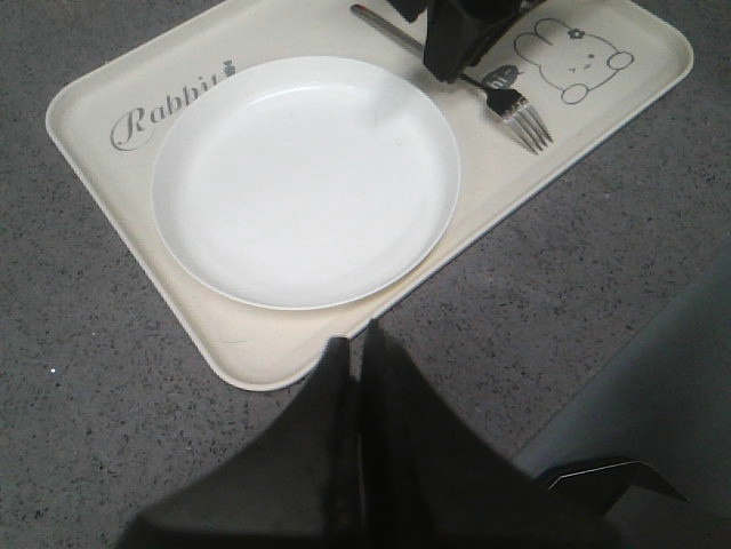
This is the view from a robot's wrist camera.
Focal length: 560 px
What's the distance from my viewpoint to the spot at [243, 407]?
28.9 centimeters or so.
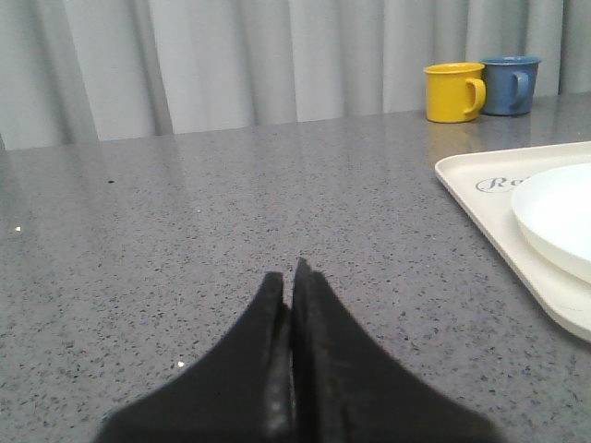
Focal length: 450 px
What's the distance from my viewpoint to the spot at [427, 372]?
20.8 centimeters or so.
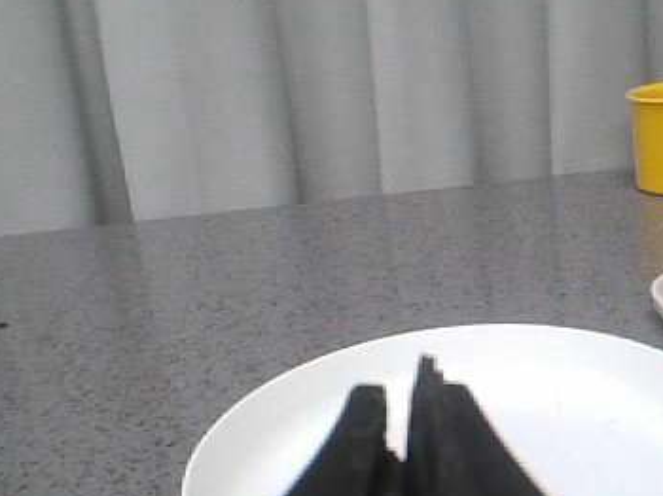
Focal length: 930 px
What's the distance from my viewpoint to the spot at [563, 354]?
37.4 centimeters or so.
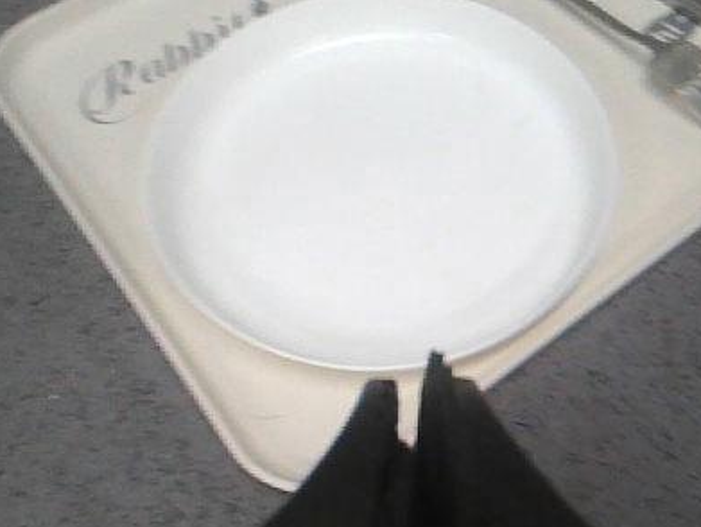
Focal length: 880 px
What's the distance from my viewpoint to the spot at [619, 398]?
30.4 centimeters or so.
